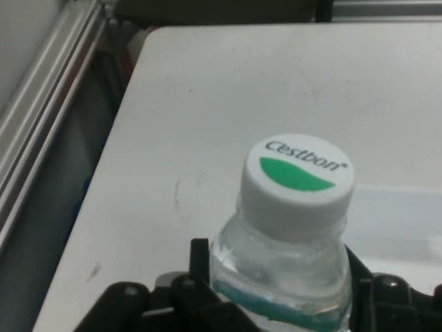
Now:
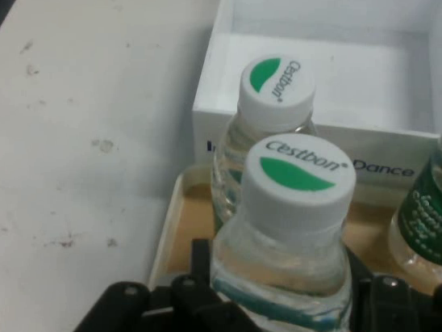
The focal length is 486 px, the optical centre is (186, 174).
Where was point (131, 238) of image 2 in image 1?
out of view
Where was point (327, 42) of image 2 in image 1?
[432, 266]
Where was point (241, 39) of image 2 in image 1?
hidden
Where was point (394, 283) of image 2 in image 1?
on the gripper
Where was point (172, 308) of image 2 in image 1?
on the gripper
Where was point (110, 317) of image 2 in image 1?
on the gripper
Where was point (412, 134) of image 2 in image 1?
out of view
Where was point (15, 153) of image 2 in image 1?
out of view
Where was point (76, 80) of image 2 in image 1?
hidden
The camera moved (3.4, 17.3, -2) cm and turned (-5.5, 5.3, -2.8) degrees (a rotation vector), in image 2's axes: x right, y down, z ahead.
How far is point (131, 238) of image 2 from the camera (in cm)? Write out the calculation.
Same point in image 1: out of view, so can't triangulate
Depth by eye ~ 37.1 cm
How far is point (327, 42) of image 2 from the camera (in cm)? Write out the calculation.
Same point in image 1: (432, 266)
Lens distortion: small
Without the rotation = (432, 266) rotated by (5.5, -5.3, 2.8) degrees = (372, 226)
Parallax in y = 226 - 42 = 184 px
Pixels from centre = 226 - 174 = 52 px
Depth = (focal length * move down - pixels from centre * move ahead) / parallax = (486 * 17.3 - 52 * (-2)) / 184 = (8407.8 - (-104)) / 184 = 8511.8 / 184 = 46.3 cm
